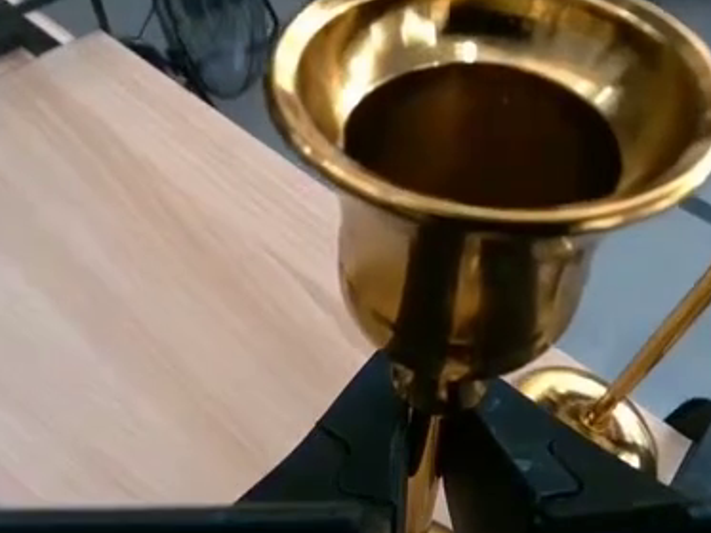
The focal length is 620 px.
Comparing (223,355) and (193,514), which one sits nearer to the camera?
(193,514)

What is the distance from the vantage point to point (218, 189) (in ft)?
1.035

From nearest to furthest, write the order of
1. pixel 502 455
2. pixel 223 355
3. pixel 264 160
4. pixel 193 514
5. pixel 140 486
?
pixel 193 514 < pixel 502 455 < pixel 140 486 < pixel 223 355 < pixel 264 160

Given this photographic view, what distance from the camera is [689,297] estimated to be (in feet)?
0.514

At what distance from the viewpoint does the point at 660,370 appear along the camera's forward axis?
137.6 cm

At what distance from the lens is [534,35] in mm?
85

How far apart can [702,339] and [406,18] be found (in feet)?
5.210

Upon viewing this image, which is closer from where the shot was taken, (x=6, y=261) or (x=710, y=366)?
(x=6, y=261)

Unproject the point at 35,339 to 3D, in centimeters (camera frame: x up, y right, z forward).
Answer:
(-3.1, -13.4, 26.1)

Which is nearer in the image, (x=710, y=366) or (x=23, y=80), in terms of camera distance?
(x=23, y=80)

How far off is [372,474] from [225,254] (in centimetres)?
23.9

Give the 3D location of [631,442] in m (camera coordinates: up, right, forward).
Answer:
(-0.067, 0.105, 0.231)

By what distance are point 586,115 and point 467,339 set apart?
0.036 metres

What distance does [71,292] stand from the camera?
27.6 centimetres

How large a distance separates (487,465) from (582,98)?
0.166ft

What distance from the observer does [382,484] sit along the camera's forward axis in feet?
0.198

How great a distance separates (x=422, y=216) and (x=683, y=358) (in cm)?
154.9

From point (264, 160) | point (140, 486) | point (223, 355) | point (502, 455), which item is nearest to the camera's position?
point (502, 455)

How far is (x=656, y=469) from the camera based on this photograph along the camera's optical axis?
0.235 m

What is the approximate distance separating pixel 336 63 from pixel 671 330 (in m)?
0.130

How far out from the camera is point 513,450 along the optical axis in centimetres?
6.7

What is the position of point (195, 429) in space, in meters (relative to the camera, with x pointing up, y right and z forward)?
(-0.063, -0.062, 0.242)

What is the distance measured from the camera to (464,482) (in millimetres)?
81
